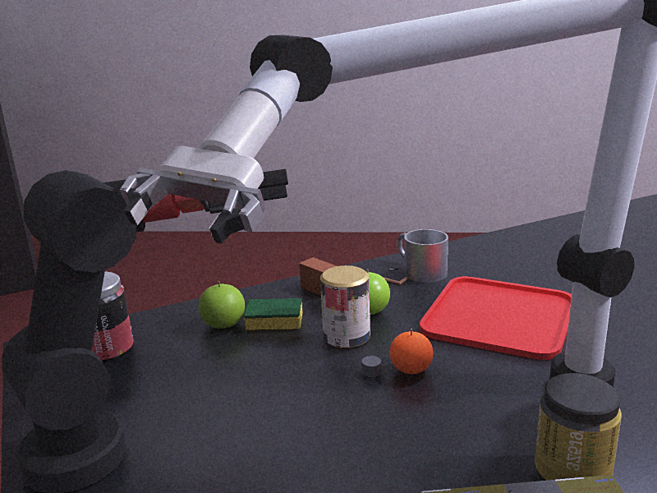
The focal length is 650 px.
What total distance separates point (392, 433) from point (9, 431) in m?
0.494

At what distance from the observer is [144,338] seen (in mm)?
1050

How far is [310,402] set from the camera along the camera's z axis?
0.870 m

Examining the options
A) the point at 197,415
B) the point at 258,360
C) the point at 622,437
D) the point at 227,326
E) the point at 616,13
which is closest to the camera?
the point at 616,13

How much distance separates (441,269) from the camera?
3.930ft

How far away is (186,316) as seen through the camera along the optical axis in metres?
1.115

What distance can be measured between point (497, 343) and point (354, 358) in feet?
0.705

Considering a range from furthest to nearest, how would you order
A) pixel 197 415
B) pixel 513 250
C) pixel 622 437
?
pixel 513 250 > pixel 197 415 > pixel 622 437

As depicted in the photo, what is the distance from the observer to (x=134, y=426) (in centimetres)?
83.9

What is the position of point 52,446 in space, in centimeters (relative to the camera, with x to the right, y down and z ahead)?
(-31.2, 22.6, 73.3)

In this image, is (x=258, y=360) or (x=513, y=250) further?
(x=513, y=250)

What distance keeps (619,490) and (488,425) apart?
0.716ft

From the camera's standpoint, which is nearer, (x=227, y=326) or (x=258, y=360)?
(x=258, y=360)

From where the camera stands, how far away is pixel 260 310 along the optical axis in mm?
1063

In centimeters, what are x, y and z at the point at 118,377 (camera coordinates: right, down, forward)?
(-30.7, 19.1, 94.7)

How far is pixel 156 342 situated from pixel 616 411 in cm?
68.5

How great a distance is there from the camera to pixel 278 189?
89.8 cm

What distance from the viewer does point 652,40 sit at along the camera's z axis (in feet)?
2.308

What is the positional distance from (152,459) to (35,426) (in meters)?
0.138

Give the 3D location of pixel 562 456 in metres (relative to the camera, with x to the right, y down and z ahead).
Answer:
(0.240, 0.216, 0.668)

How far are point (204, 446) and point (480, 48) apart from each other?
560mm

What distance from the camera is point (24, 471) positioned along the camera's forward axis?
0.730 m

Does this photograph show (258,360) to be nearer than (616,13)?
No
